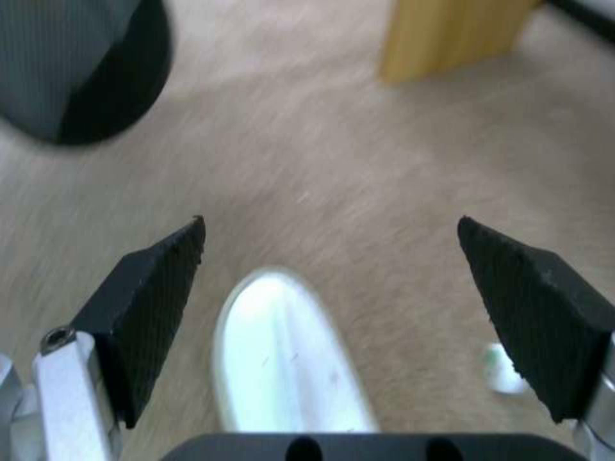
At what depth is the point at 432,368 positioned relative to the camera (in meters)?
0.27

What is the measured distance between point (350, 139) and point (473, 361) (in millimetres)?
244

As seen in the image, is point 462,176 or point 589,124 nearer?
point 462,176

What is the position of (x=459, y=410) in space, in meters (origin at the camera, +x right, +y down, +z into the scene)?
(0.124, 0.111, 0.255)

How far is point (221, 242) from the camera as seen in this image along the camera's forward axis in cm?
31.0

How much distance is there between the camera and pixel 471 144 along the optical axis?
1.467 ft

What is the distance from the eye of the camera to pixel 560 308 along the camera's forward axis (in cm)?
7.9

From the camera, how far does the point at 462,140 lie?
0.45 meters

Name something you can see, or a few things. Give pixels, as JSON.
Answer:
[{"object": "slipper", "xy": [288, 365]}]

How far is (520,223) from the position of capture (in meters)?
0.38

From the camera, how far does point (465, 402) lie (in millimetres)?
258

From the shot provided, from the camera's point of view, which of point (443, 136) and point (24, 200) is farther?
point (443, 136)

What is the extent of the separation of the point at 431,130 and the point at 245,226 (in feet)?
0.97

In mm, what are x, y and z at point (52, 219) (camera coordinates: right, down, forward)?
(-248, -7, 299)

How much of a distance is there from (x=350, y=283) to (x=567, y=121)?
0.48 meters

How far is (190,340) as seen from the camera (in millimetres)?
258

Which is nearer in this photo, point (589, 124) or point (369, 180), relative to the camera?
point (369, 180)

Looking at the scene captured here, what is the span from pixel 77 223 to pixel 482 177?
0.47m
